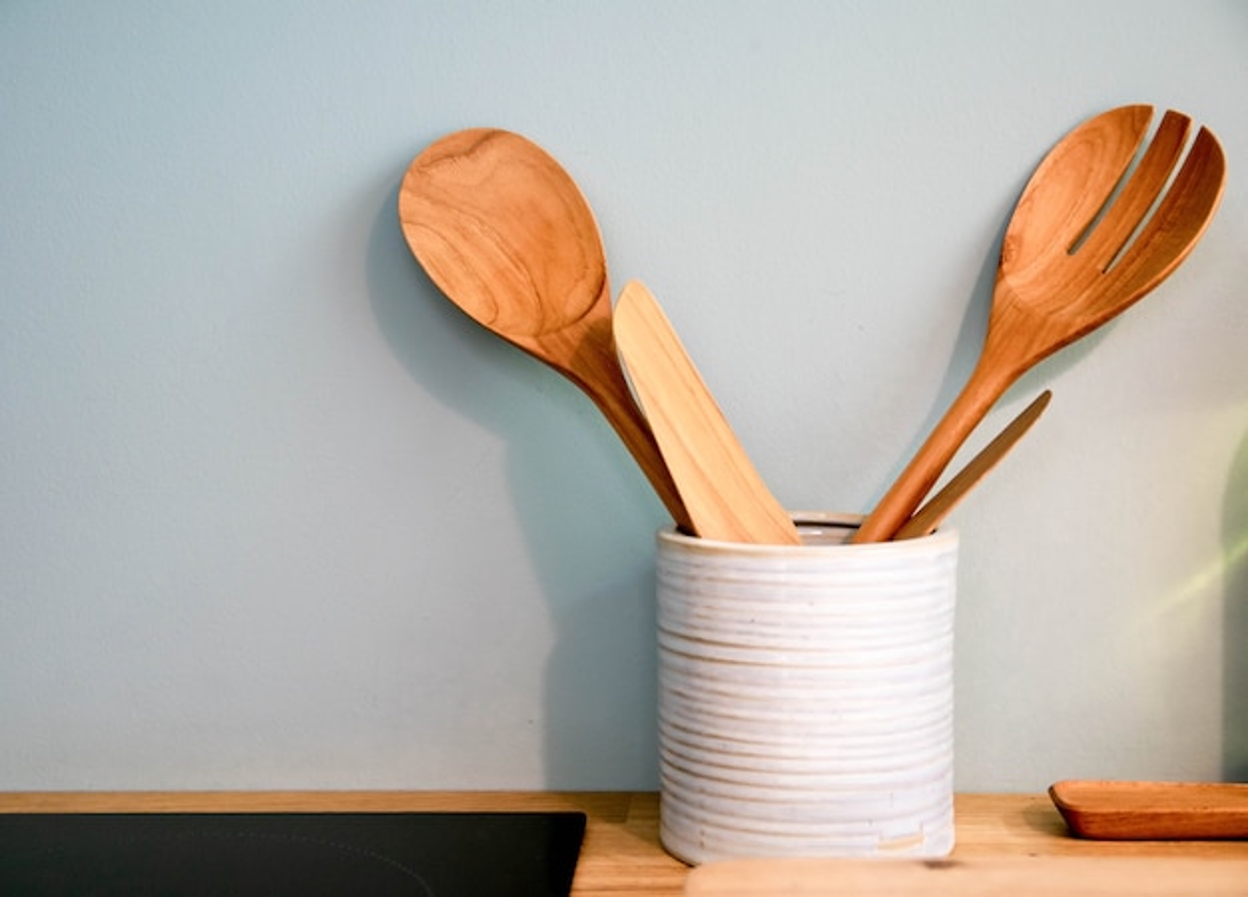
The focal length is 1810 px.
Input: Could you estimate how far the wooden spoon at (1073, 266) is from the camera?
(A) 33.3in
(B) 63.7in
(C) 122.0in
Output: A
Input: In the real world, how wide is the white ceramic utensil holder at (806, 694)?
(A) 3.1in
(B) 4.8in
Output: B
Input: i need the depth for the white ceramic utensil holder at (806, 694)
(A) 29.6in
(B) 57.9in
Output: A
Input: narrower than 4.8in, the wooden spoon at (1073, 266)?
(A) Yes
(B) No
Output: A
